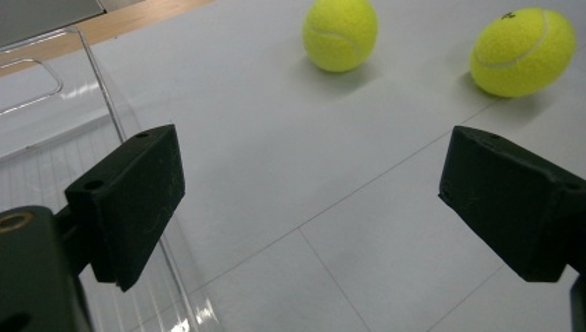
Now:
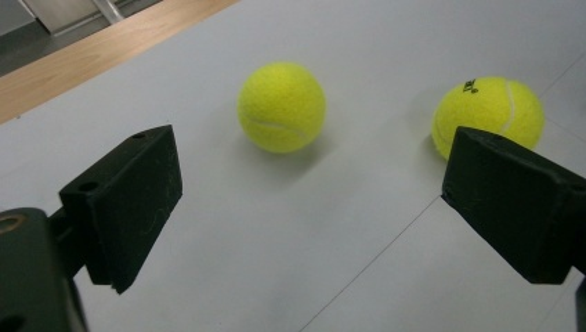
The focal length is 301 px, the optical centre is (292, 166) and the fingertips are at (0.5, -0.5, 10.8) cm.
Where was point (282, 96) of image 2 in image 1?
[345, 10]
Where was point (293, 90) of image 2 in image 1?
[354, 6]
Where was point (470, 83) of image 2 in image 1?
[510, 13]
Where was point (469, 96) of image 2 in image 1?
[507, 19]
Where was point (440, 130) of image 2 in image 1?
[477, 55]
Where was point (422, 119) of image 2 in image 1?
[465, 49]
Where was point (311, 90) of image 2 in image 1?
[368, 9]
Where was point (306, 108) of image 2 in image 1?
[362, 23]
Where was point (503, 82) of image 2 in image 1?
[540, 9]
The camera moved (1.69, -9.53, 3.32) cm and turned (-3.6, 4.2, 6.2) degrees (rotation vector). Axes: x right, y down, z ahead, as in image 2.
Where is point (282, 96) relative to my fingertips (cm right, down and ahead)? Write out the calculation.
Same point in image 1: (345, 10)
Lens distortion: small
Corrected for the turn = (345, 10) rotated by (3.6, -4.2, -6.2) degrees = (305, -17)
Disparity in y = -17 − 96 = -113 px
Pixels from centre = -17 − 166 = -183 px
Depth = (focal length × move down − pixels from centre × move ahead) / disparity = (301 × (-9.53) − (-183) × 3.32) / (-113) = (-2868.53 − (-607.56)) / (-113) = -2260.97 / (-113) = 20.0 cm
Right of the camera = (x − centre x) × depth / focal length = (282 − 292) × 20.0 / 301 = -0.7 cm
Down from the camera = (y − centre y) × depth / focal length = (96 − 166) × 20.0 / 301 = -4.7 cm
Offset = (right, down, depth) − fingertips = (-0.7, -4.7, 20.0) − (0.5, -0.5, 10.8) = (-1.2, -4.2, 9.2) cm
Between the fingers? no
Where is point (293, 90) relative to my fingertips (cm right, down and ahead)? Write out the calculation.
Same point in image 1: (354, 6)
Lens distortion: small
Corrected for the turn = (354, 6) rotated by (3.6, -4.2, -6.2) degrees = (314, -22)
Disparity in y = -22 − 90 = -112 px
Pixels from centre = -22 − 166 = -188 px
Depth = (focal length × move down − pixels from centre × move ahead) / disparity = (301 × (-9.53) − (-188) × 3.32) / (-112) = (-2868.53 − (-624.16)) / (-112) = -2244.37 / (-112) = 20.0 cm
Right of the camera = (x − centre x) × depth / focal length = (293 − 292) × 20.0 / 301 = 0.1 cm
Down from the camera = (y − centre y) × depth / focal length = (90 − 166) × 20.0 / 301 = -5.0 cm
Offset = (right, down, depth) − fingertips = (0.1, -5.0, 20.0) − (0.5, -0.5, 10.8) = (-0.4, -4.5, 9.2) cm
Between the fingers? no
